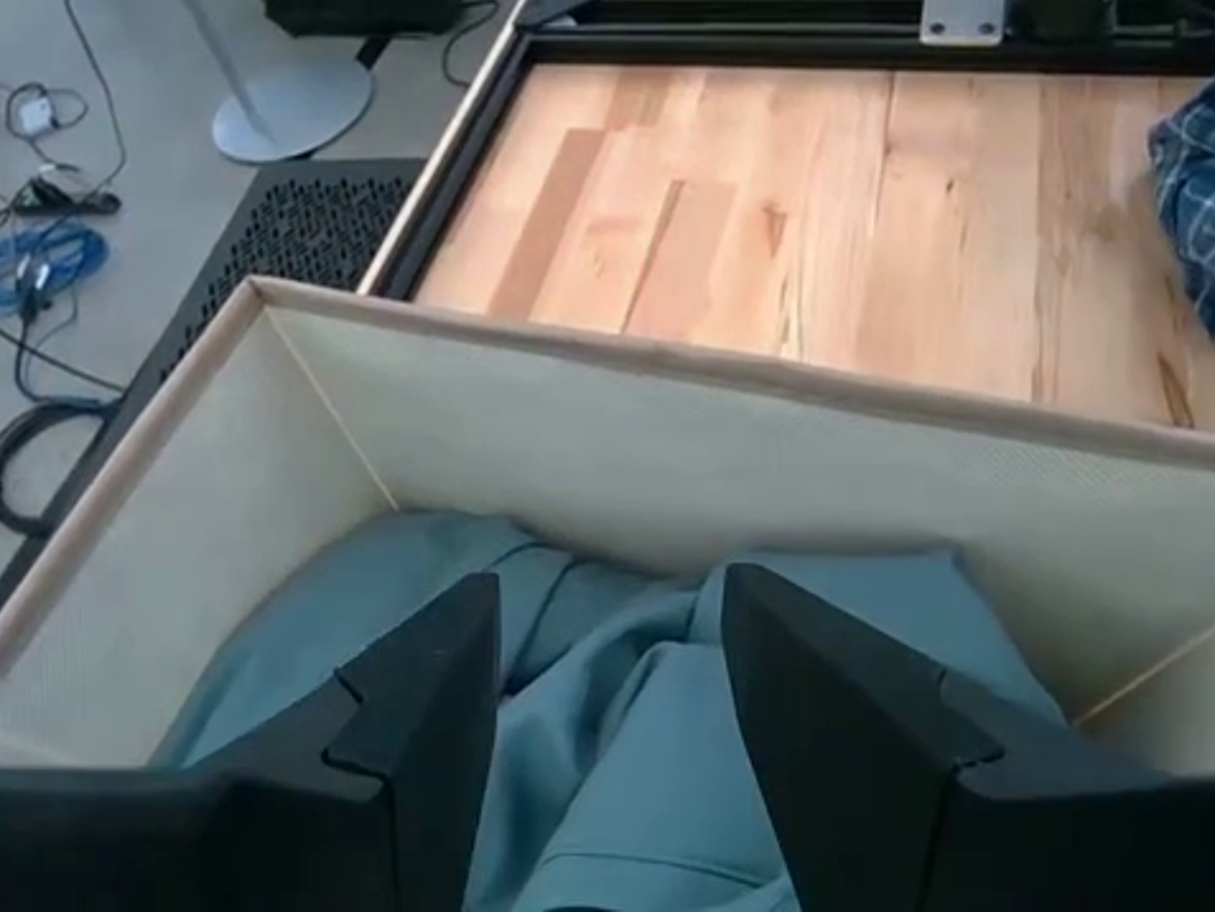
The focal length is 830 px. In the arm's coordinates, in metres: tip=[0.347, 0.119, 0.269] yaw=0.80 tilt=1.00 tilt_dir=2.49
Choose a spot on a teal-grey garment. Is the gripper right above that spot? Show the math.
Teal-grey garment: at (625, 821)
Where the gripper would land: (674, 815)
Gap right in the image ≈ -0.011 m
Gap up in the image ≈ -0.001 m
Image right, in the arm's axes = (cos(yaw), sin(yaw)) = (cos(0.80), sin(0.80)) = (0.697, 0.717)
Image up, in the arm's axes = (-sin(yaw), cos(yaw)) = (-0.717, 0.697)
Move = gap right × image right + gap up × image up = -0.011 × (0.697, 0.717) + (-0.001) × (-0.717, 0.697) = (-0.007, -0.009) m
Target = tip + move = (0.347, 0.119) + (-0.007, -0.009) = (0.340, 0.110) m
Length of the move = √((-0.007)² + (-0.009)²) = 0.011 m
Lined up (within 0.02 m)? 0.011 < 0.02, so yes
